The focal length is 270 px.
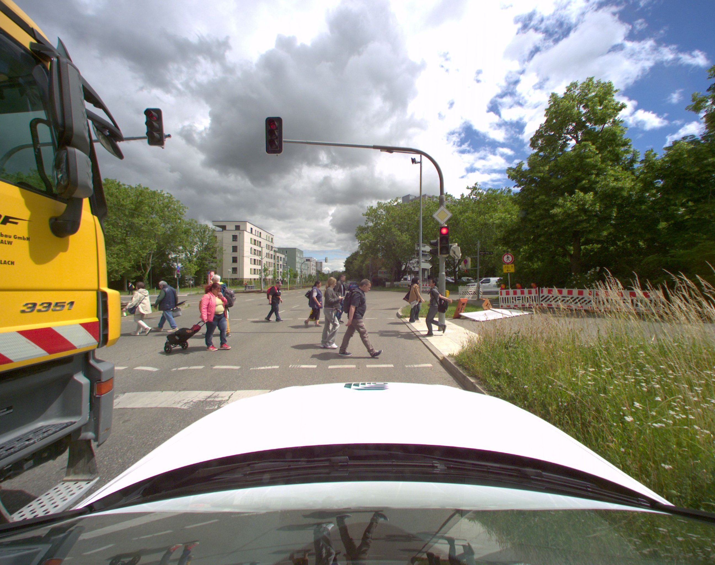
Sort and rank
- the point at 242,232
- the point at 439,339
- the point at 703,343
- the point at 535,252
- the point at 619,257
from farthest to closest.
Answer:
the point at 242,232, the point at 535,252, the point at 619,257, the point at 439,339, the point at 703,343

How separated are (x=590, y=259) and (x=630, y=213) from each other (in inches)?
126

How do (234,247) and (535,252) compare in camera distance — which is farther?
(234,247)

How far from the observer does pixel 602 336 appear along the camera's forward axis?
350 cm

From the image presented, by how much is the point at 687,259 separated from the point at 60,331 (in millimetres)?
20241

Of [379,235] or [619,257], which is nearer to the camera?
[619,257]

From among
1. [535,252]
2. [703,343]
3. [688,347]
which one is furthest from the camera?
[535,252]

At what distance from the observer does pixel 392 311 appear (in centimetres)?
1325

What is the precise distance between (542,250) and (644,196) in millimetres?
5556

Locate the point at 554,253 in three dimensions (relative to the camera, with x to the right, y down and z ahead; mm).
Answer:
(11732, -1670, 16345)

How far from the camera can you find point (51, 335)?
1487 millimetres

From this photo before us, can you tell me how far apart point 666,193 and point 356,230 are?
118 feet

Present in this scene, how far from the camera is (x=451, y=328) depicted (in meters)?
7.29

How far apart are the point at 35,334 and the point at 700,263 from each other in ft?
59.1

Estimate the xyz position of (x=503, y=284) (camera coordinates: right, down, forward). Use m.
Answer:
(9.93, 0.24, 18.93)

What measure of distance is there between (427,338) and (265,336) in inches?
178

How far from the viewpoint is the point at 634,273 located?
12.4 meters

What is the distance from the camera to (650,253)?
12.5 meters

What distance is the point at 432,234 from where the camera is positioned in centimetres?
4642

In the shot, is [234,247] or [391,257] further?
[234,247]

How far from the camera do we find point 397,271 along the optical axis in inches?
2105

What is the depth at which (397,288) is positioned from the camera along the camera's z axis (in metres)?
41.5

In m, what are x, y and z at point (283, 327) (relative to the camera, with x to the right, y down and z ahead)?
(-2.70, 1.55, 9.11)
